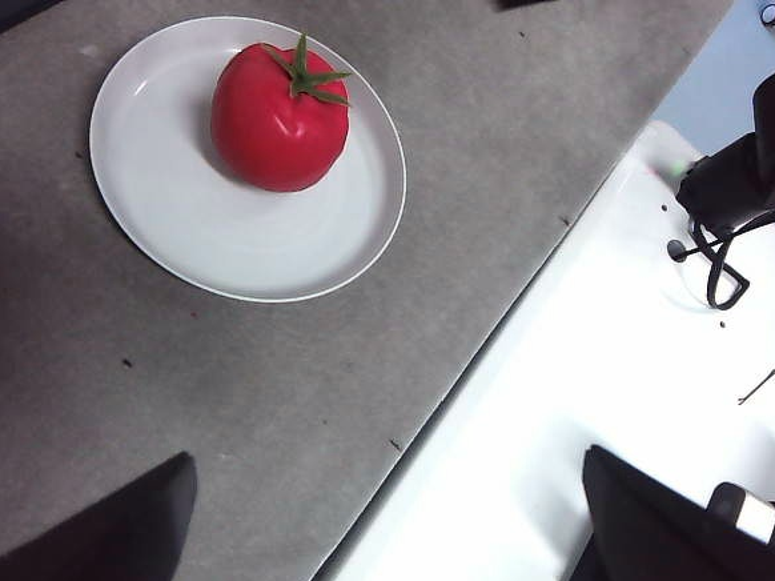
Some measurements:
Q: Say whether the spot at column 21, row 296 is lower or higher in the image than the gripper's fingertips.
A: higher
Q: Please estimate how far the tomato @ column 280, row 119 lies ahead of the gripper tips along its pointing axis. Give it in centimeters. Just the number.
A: 23.3
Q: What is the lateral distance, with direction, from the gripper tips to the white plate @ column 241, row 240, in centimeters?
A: 9.1 to the left
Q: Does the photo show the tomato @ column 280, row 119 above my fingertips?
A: yes
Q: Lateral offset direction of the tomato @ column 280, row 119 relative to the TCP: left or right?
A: left
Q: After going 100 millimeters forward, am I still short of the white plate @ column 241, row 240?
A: yes
